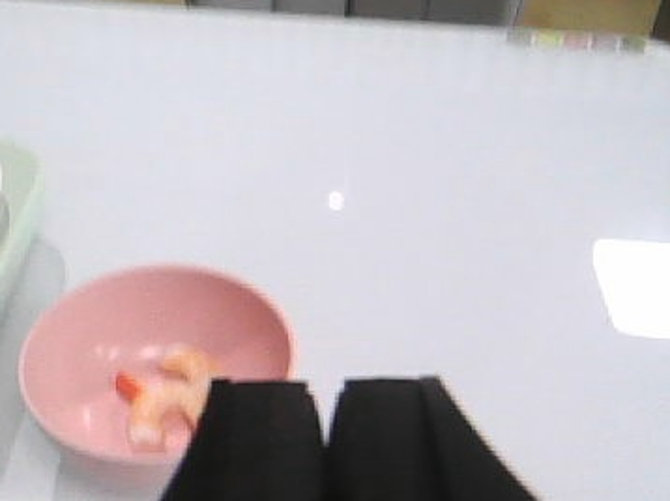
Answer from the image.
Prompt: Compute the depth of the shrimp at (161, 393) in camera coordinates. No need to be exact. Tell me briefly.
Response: I'd say 488mm.

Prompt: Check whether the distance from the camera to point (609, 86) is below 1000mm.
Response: Yes.

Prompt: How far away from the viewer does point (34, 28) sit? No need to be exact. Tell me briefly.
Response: 838mm from the camera.

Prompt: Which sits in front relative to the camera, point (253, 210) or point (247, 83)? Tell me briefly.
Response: Point (253, 210), by the look of it.

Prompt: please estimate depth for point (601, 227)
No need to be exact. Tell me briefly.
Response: It's roughly 671mm from the lens.

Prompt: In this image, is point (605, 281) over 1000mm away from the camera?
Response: No.

